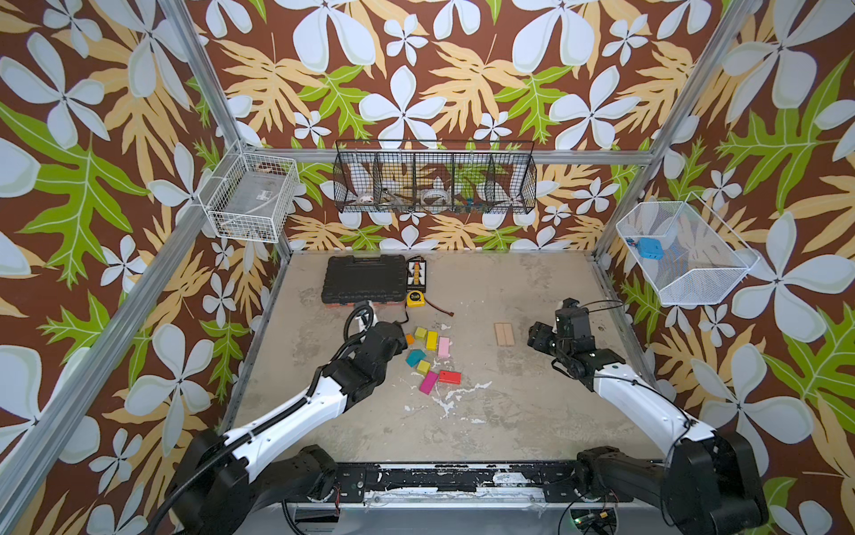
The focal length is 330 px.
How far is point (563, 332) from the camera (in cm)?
68.8
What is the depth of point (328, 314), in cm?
105.1
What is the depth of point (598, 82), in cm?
81.0
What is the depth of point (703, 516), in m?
0.401
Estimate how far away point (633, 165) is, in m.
0.989
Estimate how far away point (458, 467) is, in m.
0.786
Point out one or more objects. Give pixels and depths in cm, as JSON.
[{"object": "red wood block", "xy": [451, 377], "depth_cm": 92.0}, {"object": "magenta wood block", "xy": [427, 385], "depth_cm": 90.4}, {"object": "natural wood plank block", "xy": [504, 335], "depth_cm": 99.0}, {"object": "yellow tape measure", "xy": [415, 298], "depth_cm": 107.0}, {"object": "teal wood block", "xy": [413, 356], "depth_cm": 96.8}, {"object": "black and red tool case", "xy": [349, 281], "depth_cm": 109.8}]
